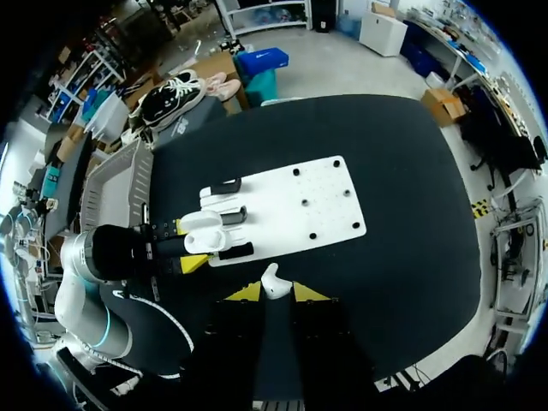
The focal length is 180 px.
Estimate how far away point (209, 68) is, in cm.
80.6
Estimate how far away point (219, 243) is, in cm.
17.3
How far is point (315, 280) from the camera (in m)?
0.300
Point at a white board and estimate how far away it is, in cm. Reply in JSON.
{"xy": [280, 224], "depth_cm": 31.9}
